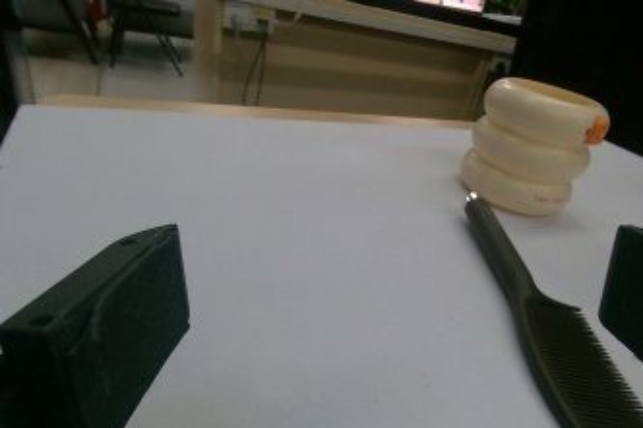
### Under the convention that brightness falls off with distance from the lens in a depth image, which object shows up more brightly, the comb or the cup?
the comb

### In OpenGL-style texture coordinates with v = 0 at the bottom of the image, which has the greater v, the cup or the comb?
the cup

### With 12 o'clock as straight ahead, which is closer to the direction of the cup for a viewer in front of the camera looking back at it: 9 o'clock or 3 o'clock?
9 o'clock

